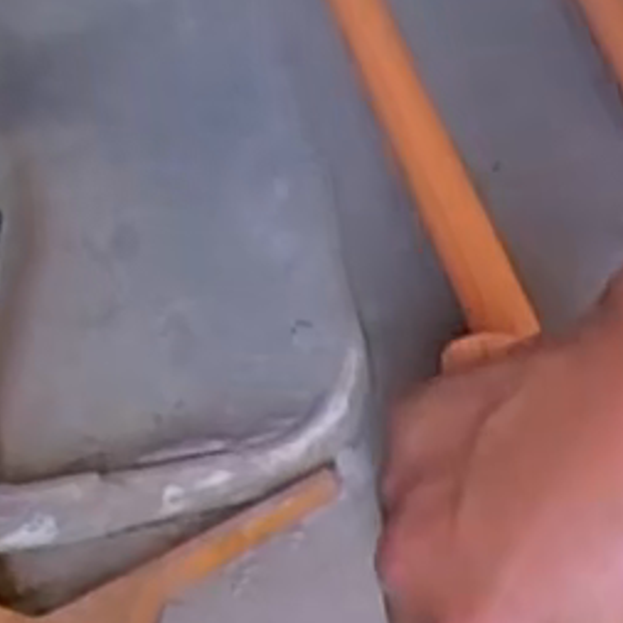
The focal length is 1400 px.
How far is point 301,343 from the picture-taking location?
56.2 centimetres

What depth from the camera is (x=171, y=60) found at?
2.132 ft

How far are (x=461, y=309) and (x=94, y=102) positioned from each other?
0.195 meters

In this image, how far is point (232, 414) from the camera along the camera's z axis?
1.809ft

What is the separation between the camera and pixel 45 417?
0.546 metres

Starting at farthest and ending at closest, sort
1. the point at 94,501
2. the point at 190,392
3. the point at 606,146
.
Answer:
the point at 606,146, the point at 190,392, the point at 94,501

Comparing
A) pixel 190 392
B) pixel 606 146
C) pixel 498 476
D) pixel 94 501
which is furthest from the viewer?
pixel 606 146

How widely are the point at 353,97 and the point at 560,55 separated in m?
0.114

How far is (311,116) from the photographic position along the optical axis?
0.626m

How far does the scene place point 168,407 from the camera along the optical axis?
0.556m

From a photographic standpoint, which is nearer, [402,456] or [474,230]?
[402,456]

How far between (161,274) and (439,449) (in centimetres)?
24.0

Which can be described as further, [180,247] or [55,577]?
[180,247]

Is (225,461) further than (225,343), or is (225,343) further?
(225,343)

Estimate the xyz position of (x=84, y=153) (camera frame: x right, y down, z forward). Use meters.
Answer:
(-0.101, -0.070, 0.618)

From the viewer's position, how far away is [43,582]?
500mm

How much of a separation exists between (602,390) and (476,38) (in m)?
0.365

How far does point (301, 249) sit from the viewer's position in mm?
587

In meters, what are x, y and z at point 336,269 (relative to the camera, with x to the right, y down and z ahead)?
(0.010, -0.017, 0.583)

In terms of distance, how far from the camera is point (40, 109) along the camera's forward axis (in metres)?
0.635

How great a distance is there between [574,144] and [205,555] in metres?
0.279

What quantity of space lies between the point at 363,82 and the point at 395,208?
0.251 ft

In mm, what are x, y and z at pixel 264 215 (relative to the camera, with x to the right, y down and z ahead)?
(-20, -41, 599)
